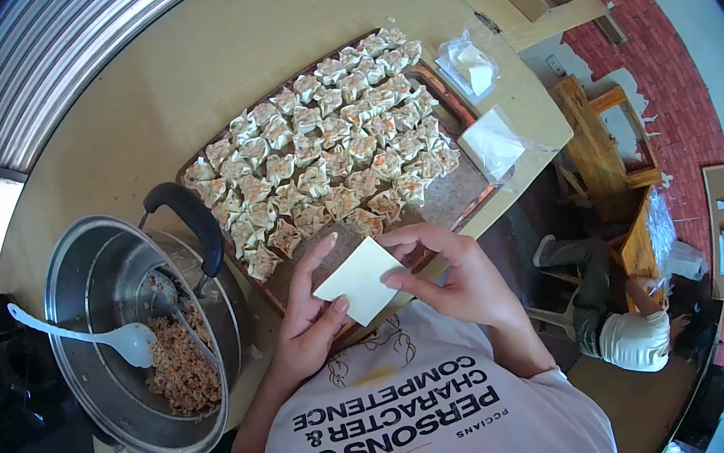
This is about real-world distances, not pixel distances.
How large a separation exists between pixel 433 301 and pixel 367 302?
0.232ft

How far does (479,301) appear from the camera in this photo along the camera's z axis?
229 millimetres

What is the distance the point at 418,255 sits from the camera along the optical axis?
1.074 ft

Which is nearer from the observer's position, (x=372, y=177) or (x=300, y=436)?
(x=300, y=436)

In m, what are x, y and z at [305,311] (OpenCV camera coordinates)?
(-0.054, 0.081, 0.254)

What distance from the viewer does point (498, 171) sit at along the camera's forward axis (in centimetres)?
33.3

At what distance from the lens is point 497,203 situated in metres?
0.358

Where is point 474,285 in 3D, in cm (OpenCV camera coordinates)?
(9.9, 5.2, 22.8)

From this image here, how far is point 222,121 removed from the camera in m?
0.332

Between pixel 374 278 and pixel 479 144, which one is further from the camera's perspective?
pixel 479 144

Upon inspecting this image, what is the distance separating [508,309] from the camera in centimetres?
23.7

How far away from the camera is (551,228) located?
1.476m

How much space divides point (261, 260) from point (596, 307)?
1.358 m

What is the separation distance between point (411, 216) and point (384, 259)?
3.70 inches

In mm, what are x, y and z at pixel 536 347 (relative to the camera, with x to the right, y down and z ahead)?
(212, 144, 266)

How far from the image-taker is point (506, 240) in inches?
58.76

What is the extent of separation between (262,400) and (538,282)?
5.767ft

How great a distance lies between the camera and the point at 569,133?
0.404 metres

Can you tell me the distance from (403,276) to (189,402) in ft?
1.020

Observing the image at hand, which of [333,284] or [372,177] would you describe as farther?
[372,177]

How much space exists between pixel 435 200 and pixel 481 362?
0.661ft
